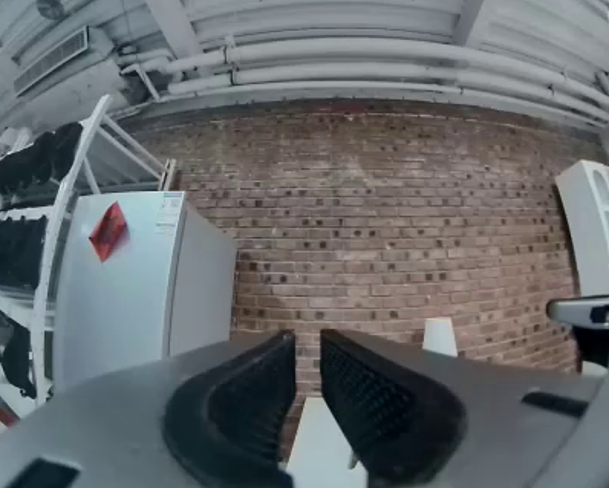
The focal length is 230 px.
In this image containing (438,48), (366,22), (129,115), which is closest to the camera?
(438,48)

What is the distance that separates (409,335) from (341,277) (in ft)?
1.61

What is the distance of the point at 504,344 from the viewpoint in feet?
3.79

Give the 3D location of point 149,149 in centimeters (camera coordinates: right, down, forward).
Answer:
(-104.0, -60.5, 127.5)

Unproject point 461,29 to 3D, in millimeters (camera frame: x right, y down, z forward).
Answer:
(1045, -1362, 938)

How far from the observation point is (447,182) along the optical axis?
4.353ft

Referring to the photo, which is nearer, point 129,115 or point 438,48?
point 438,48

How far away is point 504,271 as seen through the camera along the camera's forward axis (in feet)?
4.05

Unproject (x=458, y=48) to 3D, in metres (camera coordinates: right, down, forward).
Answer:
(0.976, -1.189, 0.963)

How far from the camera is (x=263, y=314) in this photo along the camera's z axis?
1.16 metres

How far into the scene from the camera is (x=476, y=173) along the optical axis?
1.35 m

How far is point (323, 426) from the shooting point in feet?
2.44

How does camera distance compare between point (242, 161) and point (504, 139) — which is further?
point (504, 139)

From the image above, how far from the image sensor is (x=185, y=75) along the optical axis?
135.2cm

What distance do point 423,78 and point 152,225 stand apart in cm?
178.2

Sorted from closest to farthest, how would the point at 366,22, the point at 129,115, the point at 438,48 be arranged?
the point at 438,48 < the point at 366,22 < the point at 129,115

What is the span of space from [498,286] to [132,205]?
1.89 meters

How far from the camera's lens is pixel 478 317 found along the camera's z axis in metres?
1.18

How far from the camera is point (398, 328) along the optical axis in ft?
3.83

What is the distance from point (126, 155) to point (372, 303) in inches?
61.41

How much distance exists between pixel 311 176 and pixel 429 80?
1121 mm

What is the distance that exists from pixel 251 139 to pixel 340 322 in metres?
1.17

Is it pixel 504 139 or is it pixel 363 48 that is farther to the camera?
pixel 504 139
